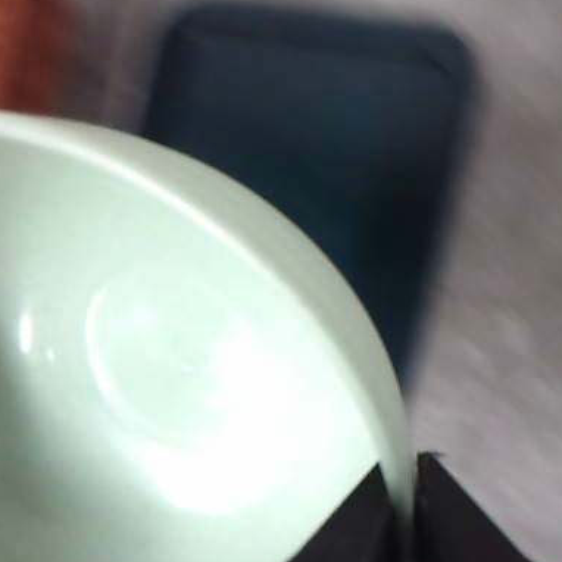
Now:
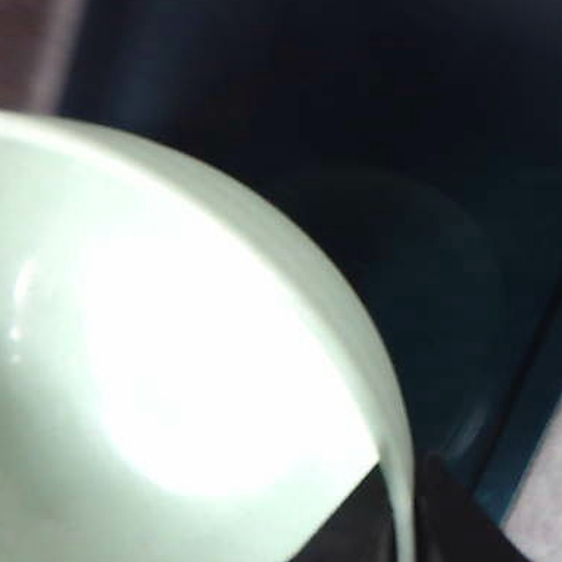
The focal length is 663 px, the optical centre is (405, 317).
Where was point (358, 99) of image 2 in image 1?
[308, 155]
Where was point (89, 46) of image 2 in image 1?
hidden
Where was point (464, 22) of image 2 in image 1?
[362, 107]
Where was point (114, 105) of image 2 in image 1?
hidden
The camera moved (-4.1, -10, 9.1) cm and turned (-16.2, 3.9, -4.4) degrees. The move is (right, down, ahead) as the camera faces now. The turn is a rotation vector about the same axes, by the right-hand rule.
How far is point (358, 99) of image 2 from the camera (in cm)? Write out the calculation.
Match in image 1: (308, 155)
Lens distortion: small
Without the rotation = (308, 155) rotated by (16.2, -3.9, 4.4) degrees = (269, -79)
Shift in y = -79 − 99 = -178 px
Pixels from centre = -79 − 317 = -396 px
Depth = (focal length × move down − pixels from centre × move ahead) ÷ shift = (663 × (-10) − (-396) × 9.1) ÷ (-178) = (-6630 − (-3603.6)) ÷ (-178) = -3026.4 ÷ (-178) = 17.0 cm
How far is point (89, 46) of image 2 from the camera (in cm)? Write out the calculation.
Match in image 1: hidden, so can't triangulate
Depth by eye ≈ 18.7 cm
